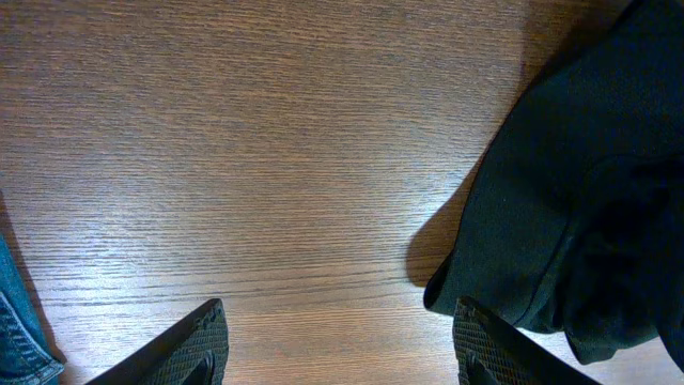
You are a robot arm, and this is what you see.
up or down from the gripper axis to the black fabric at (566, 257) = down
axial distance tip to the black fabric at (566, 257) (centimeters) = 10.0
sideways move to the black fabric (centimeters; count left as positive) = -13.7
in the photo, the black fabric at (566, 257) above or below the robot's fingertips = above
